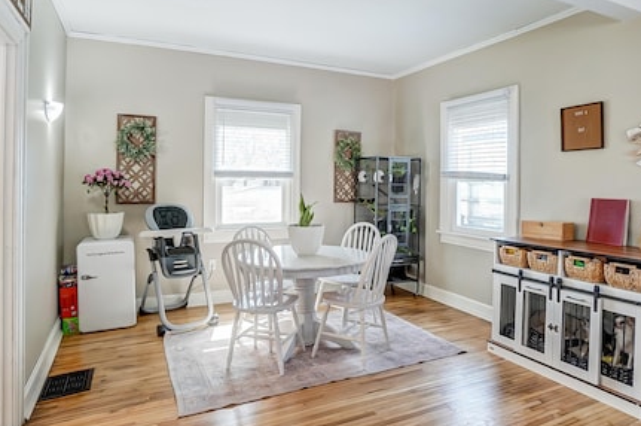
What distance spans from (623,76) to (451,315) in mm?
2610

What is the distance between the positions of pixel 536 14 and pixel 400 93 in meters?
2.26

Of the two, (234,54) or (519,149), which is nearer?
(519,149)

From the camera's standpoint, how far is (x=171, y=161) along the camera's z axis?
470cm

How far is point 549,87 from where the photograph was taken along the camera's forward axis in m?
3.56

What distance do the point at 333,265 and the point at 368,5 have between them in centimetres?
204

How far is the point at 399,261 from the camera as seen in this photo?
5065 mm

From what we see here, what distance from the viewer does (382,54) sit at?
475cm

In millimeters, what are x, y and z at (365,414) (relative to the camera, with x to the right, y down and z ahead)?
(263, 1153, 2546)

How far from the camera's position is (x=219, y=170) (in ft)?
16.0

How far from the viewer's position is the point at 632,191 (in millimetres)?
2957

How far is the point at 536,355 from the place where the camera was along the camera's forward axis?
3.09 m

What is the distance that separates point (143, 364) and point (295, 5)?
2.96 m

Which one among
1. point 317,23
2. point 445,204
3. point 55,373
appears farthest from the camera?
point 445,204

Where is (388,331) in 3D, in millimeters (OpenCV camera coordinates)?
(618, 1048, 3916)

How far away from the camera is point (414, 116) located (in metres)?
5.32

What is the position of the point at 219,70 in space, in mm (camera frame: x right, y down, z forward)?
(-1079, -1541, 4836)

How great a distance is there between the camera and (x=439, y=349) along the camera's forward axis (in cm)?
350

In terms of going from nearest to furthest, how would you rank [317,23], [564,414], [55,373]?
[564,414] < [55,373] < [317,23]

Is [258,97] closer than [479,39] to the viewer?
No

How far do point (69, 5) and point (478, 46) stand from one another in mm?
3643

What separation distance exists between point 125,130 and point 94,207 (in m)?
0.81

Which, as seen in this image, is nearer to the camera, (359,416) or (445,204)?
(359,416)
